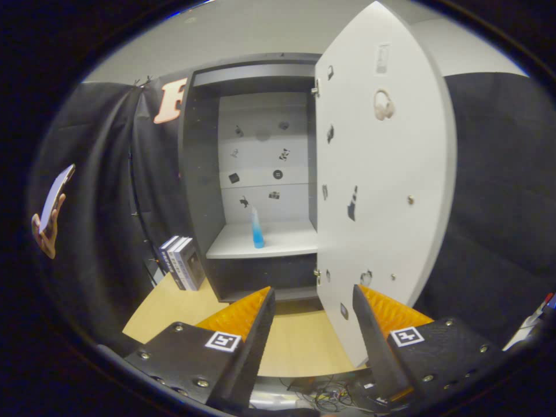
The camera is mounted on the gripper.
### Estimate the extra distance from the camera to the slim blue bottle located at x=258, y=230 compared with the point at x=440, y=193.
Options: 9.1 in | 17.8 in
17.8 in

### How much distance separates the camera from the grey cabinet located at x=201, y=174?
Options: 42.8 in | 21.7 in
21.7 in

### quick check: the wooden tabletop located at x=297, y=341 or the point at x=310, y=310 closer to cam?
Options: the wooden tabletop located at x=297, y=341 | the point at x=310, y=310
the wooden tabletop located at x=297, y=341

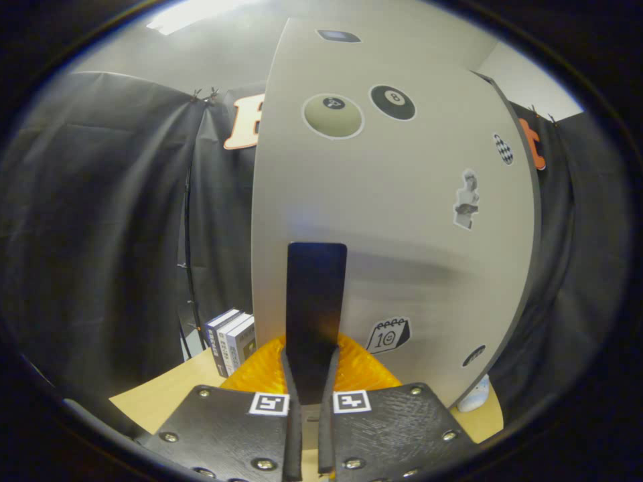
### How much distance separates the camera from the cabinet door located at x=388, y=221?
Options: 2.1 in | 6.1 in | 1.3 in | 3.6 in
6.1 in

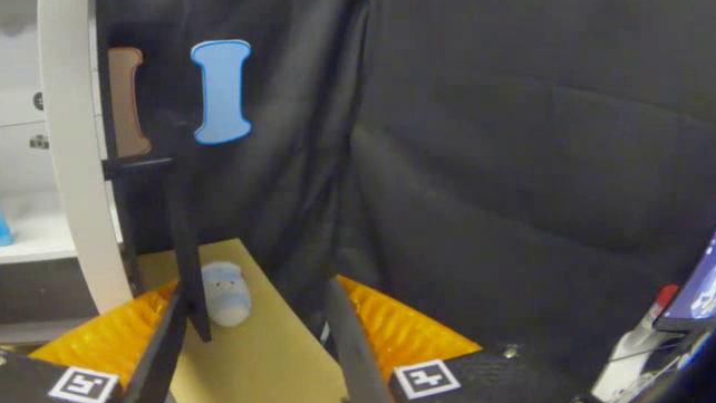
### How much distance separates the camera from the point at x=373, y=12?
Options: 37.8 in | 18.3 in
37.8 in

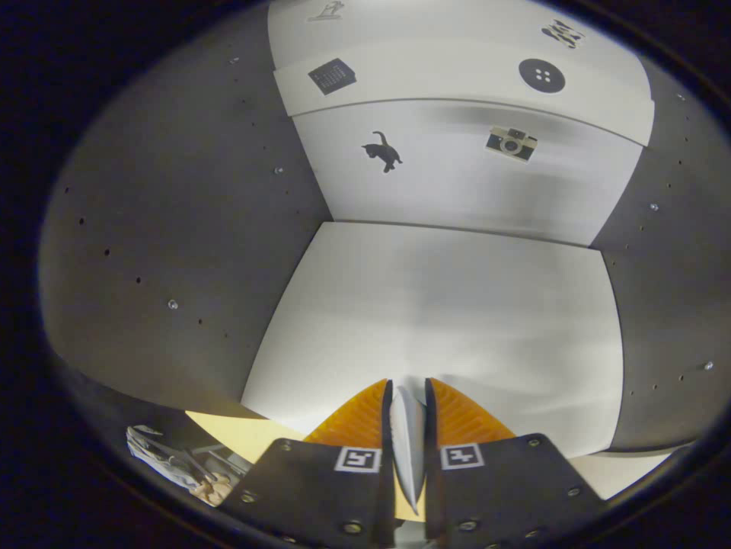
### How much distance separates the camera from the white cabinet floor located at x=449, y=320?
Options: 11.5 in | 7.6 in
7.6 in

